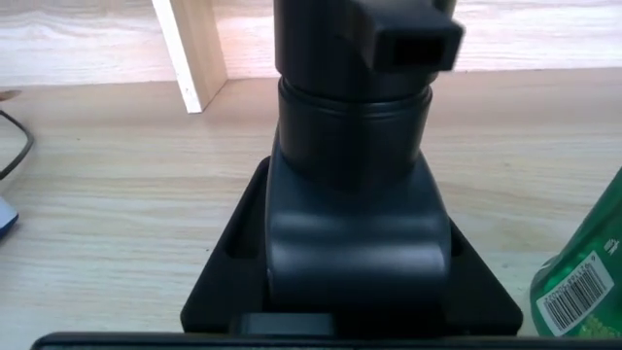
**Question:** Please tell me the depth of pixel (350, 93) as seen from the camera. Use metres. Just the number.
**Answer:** 0.061

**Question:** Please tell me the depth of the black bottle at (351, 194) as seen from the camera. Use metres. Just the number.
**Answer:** 0.071

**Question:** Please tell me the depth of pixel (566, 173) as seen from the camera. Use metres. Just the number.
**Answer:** 0.246

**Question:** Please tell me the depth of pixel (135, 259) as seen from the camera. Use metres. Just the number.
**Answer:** 0.213

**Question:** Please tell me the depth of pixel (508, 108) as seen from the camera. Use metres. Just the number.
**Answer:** 0.322

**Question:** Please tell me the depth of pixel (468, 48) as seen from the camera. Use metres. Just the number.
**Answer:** 0.382

